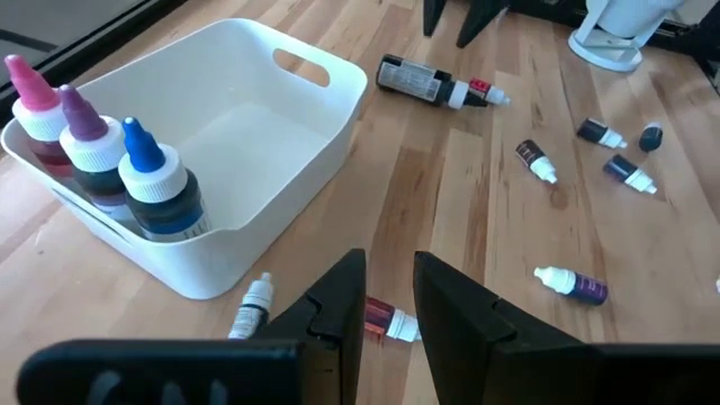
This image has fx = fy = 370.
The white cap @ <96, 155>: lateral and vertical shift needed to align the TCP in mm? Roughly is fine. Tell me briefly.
Roughly 140 millimetres to the left and 19 millimetres up.
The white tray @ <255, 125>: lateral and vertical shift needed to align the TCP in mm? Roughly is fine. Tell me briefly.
Roughly 110 millimetres to the left and 10 millimetres up.
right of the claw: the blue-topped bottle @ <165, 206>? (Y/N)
N
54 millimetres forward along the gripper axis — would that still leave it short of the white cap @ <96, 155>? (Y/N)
Y
